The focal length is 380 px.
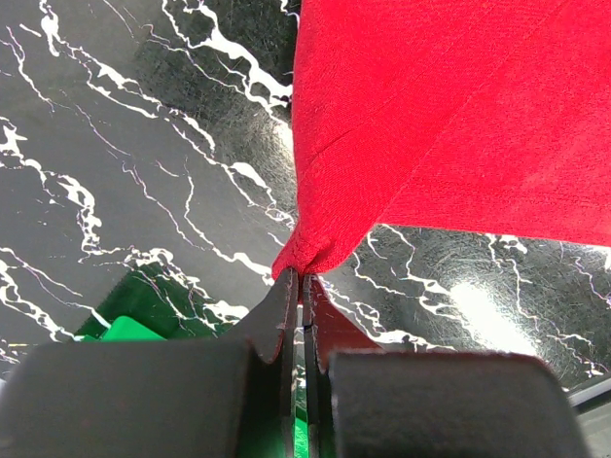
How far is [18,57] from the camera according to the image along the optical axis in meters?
0.23

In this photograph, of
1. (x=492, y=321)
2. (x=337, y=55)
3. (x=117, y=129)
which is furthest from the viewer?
(x=492, y=321)

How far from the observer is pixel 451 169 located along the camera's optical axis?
0.812ft

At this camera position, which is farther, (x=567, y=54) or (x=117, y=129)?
(x=117, y=129)

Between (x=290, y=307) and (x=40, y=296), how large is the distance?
12.25 inches

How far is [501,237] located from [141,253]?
10.76 inches

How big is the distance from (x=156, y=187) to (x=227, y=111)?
0.08 metres

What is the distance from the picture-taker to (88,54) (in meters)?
0.22

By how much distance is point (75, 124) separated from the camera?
245 mm

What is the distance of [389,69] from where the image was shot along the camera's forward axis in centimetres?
21.4

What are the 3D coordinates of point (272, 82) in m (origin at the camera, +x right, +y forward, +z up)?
(-0.020, 0.229, 0.089)

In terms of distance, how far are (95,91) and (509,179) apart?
0.27m

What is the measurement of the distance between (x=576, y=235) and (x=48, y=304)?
427 mm

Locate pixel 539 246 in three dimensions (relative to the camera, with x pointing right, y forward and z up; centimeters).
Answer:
(17.5, 28.1, -1.3)

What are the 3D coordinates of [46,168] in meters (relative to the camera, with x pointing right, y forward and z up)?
(-0.180, 0.262, 0.042)

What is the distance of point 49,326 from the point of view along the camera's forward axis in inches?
13.33

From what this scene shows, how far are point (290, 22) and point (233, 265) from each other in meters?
0.17

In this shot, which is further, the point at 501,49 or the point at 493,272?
the point at 493,272

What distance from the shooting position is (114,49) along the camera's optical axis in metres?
0.22

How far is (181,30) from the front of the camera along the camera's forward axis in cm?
21.6

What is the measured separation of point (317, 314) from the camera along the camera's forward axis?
0.10 meters

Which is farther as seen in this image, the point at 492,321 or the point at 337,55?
the point at 492,321

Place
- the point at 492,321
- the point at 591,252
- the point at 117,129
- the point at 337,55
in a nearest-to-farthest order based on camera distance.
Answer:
the point at 337,55 → the point at 117,129 → the point at 591,252 → the point at 492,321
